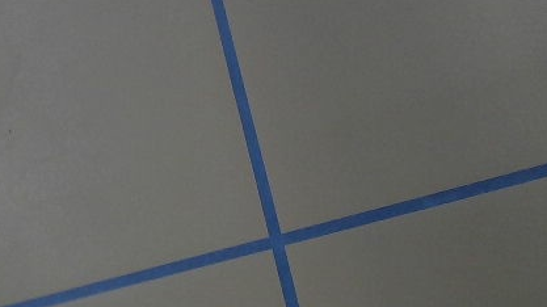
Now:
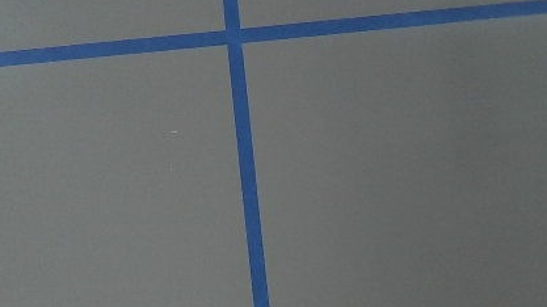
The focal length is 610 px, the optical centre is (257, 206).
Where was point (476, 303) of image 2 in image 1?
out of view
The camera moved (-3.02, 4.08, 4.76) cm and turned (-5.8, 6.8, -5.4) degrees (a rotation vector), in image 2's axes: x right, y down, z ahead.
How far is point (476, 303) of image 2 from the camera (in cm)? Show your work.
Match in image 1: out of view, so can't triangulate
Depth by eye ≈ 39.4 cm
